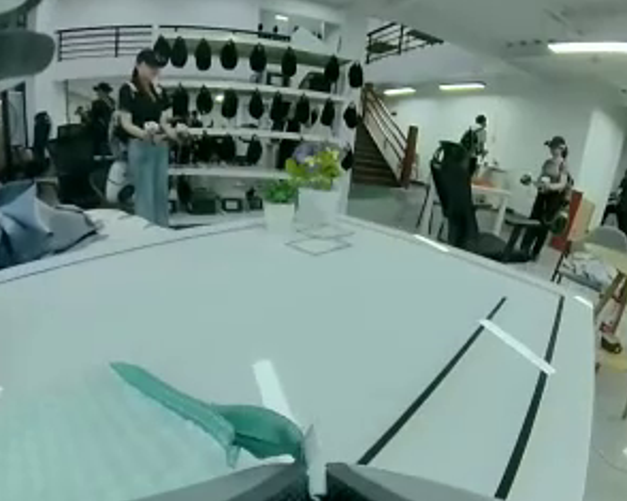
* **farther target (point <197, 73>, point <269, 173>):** point <269, 173>
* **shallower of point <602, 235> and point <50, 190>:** point <602, 235>
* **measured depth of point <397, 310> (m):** 0.3
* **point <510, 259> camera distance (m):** 1.9
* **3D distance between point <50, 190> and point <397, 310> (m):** 5.3
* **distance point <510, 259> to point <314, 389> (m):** 2.1
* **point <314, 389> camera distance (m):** 0.2
